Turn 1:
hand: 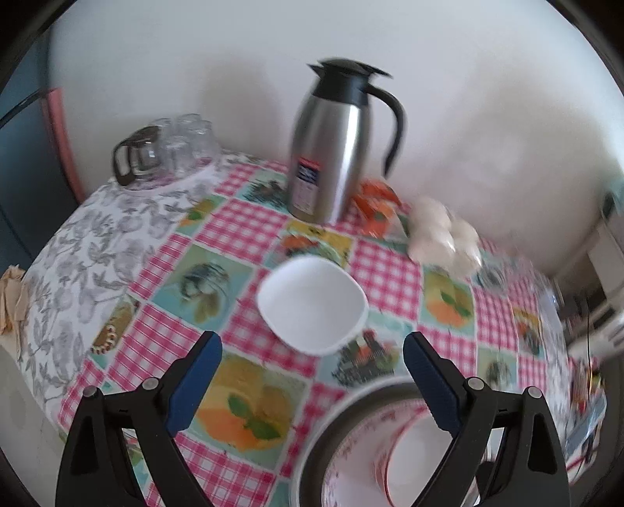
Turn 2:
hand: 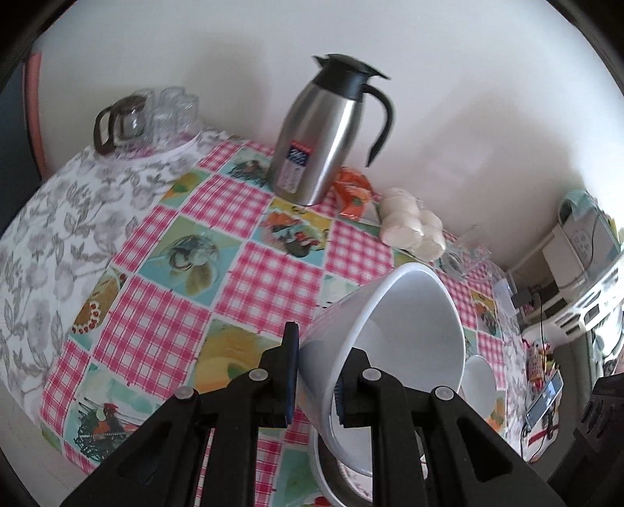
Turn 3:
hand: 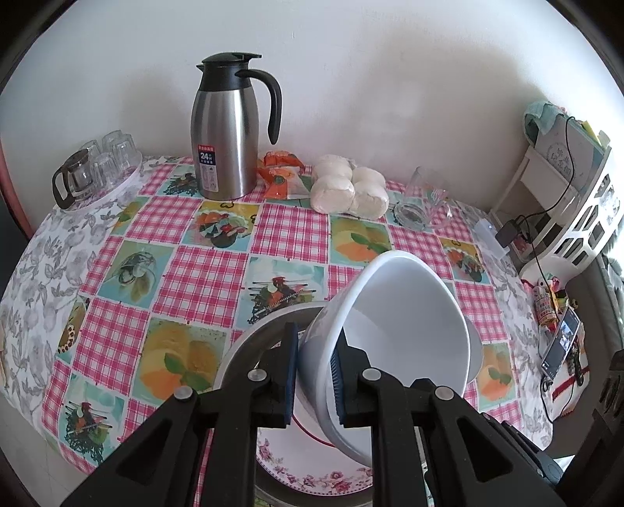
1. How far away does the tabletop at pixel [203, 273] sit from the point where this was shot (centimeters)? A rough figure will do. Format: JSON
{"answer_cm": 33}
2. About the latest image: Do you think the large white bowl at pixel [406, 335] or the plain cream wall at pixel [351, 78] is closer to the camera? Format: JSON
{"answer": "large white bowl"}
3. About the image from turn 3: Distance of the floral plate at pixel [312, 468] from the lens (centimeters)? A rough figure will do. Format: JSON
{"answer_cm": 17}
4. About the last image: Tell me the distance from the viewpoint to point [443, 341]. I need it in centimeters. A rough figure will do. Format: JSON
{"answer_cm": 14}
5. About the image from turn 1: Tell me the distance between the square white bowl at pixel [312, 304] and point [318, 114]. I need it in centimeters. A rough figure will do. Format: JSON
{"answer_cm": 26}
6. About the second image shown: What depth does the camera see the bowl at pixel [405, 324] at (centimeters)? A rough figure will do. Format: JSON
{"answer_cm": 15}
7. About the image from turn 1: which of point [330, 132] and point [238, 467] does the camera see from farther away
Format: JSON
{"answer": "point [330, 132]"}
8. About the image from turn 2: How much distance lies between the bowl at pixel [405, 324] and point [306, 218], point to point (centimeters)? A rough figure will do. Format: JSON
{"answer_cm": 30}
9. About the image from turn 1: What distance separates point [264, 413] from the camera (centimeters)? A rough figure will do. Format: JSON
{"answer_cm": 23}
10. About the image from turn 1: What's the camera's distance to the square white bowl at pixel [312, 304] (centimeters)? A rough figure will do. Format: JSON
{"answer_cm": 31}
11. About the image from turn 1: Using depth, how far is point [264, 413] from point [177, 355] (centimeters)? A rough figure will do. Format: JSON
{"answer_cm": 12}
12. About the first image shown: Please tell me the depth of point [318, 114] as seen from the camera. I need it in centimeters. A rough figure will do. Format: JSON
{"answer_cm": 28}
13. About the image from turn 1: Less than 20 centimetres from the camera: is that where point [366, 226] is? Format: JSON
{"answer": false}
